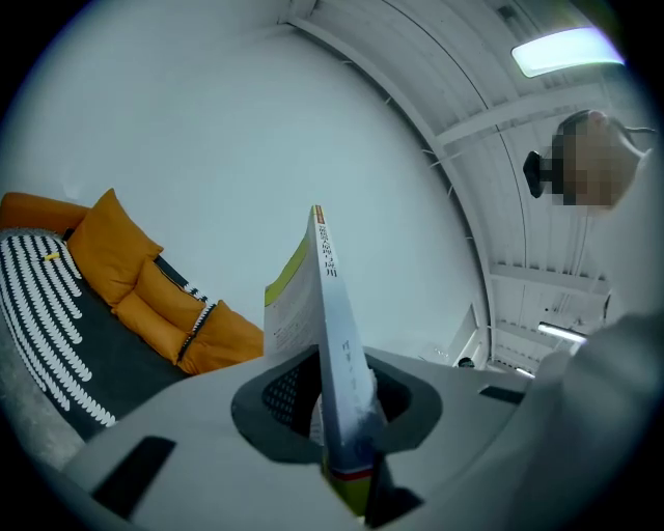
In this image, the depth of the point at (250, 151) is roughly 0.69 m.
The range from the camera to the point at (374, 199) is 1.04 m.
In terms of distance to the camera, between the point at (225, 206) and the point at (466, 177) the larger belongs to the point at (466, 177).
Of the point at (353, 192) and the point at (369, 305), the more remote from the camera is the point at (369, 305).
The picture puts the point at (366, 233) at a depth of 1.05 m.
